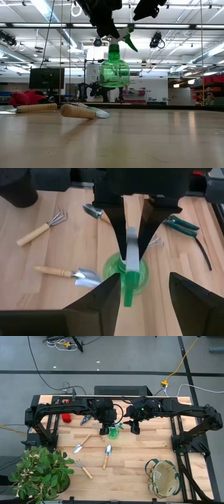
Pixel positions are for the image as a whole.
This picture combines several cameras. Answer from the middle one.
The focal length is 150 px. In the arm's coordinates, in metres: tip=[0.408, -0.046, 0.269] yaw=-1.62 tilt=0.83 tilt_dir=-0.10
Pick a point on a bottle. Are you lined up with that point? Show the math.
Bottle: at (127, 273)
Spot straight below the gripper: (130, 314)
Offset right in the image ≈ -0.013 m
Offset up in the image ≈ 0.017 m
Image right, in the arm's axes = (cos(yaw), sin(yaw)) = (cos(-1.62), sin(-1.62)) = (-0.049, -0.999)
Image up, in the arm's axes = (-sin(yaw), cos(yaw)) = (0.999, -0.049)
Move = offset right * image right + offset up * image up = -0.013 * (-0.049, -0.999) + 0.017 * (0.999, -0.049) = (0.018, 0.012) m
New position = tip + move = (0.408, -0.046) + (0.018, 0.012) = (0.426, -0.034) m
Length of the move = sqrt(0.018^2 + 0.012^2) = 0.022 m
Lined up (within 0.02 m)? 0.022 >= 0.02, so no
